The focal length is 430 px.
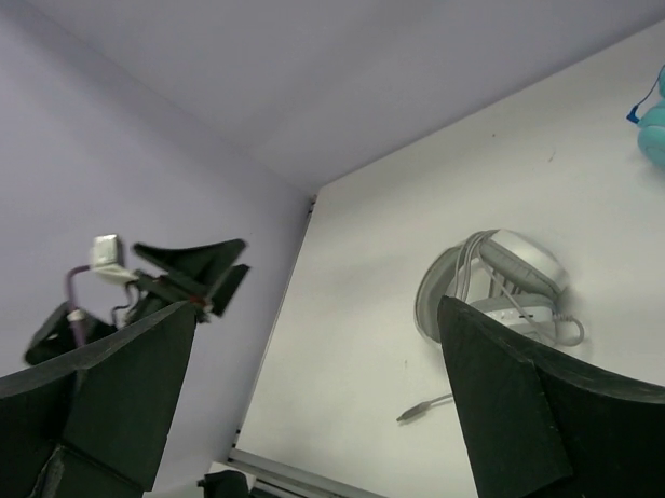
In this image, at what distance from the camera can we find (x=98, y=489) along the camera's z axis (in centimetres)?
8.8

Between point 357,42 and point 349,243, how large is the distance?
0.400 meters

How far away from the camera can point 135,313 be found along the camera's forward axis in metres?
0.460

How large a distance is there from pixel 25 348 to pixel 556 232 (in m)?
0.893

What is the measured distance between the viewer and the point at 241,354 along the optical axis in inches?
40.00

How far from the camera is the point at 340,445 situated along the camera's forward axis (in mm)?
675

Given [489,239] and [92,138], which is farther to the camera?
[92,138]

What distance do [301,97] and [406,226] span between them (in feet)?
1.237

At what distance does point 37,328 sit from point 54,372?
84.5 centimetres

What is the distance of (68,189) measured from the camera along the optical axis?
2.779 ft

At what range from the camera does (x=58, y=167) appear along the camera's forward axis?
84.4 centimetres

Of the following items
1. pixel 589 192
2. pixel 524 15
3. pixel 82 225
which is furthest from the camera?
pixel 82 225

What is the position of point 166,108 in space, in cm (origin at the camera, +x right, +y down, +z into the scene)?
(-39.4, -33.5, 101.1)

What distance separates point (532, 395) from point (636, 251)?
1.675 feet

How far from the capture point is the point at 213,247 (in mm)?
482

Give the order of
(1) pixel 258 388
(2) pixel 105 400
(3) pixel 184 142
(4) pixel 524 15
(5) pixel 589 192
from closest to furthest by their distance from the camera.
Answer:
1. (2) pixel 105 400
2. (5) pixel 589 192
3. (4) pixel 524 15
4. (1) pixel 258 388
5. (3) pixel 184 142

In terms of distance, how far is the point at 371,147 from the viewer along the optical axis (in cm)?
102.1

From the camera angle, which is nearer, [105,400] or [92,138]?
[105,400]

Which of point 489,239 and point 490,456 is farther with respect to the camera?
point 489,239

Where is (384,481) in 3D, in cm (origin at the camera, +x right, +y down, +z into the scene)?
(7.3, 32.3, 58.5)

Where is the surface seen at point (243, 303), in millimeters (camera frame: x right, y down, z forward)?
(-218, 134, 1045)

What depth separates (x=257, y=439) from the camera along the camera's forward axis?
0.847 meters

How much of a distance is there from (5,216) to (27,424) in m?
0.900
